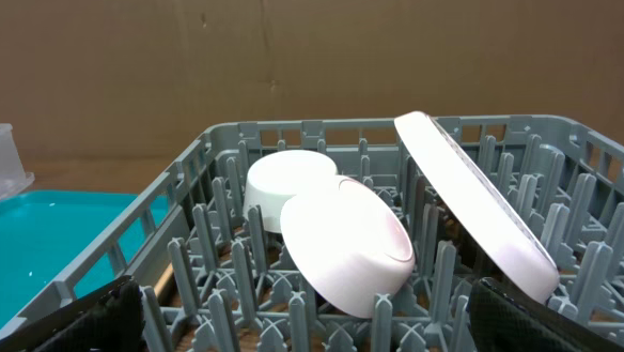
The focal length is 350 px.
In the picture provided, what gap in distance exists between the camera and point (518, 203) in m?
0.359

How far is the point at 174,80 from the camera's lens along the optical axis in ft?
1.970

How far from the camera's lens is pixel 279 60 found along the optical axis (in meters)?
0.568

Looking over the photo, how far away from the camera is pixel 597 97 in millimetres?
543

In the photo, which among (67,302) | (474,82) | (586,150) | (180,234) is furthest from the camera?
(474,82)

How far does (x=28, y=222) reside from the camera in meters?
0.480

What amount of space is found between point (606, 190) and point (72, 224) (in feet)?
2.173

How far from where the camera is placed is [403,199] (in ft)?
1.476

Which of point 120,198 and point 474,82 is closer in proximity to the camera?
point 120,198

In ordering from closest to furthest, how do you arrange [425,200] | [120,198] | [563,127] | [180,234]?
[425,200] → [180,234] → [563,127] → [120,198]

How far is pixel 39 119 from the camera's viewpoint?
663 millimetres

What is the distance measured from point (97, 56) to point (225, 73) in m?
0.234

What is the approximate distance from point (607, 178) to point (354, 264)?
33.2 cm

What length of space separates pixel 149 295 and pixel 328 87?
439 millimetres

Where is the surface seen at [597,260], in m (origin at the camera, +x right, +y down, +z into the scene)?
(0.201, 0.059, 0.247)

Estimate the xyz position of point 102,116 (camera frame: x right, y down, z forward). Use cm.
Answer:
(-40.0, -11.4, 64.7)

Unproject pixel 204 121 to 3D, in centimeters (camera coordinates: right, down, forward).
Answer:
(-19.6, -10.0, 62.8)

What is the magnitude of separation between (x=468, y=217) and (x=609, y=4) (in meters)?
0.500

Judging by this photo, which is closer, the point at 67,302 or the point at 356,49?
the point at 67,302

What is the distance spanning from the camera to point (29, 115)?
0.662m

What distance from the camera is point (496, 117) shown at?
0.464 metres

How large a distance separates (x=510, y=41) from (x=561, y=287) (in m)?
0.376

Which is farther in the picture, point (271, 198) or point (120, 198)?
point (120, 198)
